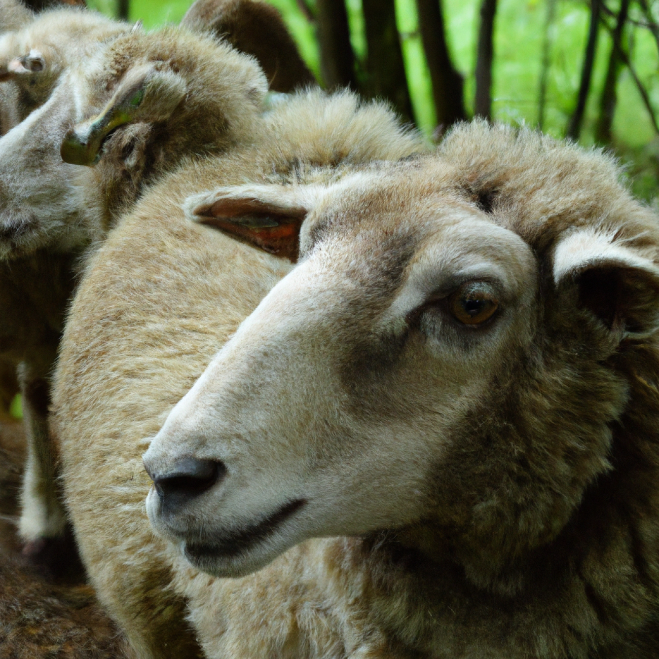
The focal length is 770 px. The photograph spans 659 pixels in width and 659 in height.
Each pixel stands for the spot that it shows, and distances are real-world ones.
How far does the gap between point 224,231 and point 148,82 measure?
1.28 m

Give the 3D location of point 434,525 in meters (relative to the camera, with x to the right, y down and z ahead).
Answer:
(0.27, 0.50, 1.98)

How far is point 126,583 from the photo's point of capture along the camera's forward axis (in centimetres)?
283

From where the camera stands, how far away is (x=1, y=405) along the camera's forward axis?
5047 mm

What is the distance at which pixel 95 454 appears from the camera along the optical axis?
2.98m

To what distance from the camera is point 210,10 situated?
4.57 meters

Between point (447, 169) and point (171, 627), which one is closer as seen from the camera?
point (447, 169)

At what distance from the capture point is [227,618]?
2.44 meters

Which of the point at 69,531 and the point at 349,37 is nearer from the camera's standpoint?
the point at 69,531

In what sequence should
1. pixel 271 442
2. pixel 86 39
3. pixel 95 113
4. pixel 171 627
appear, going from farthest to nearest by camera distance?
pixel 86 39 > pixel 95 113 > pixel 171 627 > pixel 271 442

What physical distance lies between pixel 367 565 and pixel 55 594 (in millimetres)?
1973

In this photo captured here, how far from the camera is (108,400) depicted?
2.99 metres

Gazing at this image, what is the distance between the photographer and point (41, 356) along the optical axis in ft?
13.5

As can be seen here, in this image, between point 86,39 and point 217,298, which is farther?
point 86,39

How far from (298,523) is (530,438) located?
0.60m

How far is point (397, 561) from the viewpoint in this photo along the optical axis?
2.08 meters

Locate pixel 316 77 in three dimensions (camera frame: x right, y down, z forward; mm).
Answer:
(-88, -1707, 5227)

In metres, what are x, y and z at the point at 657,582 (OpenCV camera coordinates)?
(0.83, 0.64, 1.95)

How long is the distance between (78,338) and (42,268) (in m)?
0.81

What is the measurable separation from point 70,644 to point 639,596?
7.48ft

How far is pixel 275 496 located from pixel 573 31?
5486 mm

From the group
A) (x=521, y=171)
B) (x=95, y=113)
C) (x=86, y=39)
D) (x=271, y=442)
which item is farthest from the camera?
(x=86, y=39)

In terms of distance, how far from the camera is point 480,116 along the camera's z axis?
2623mm
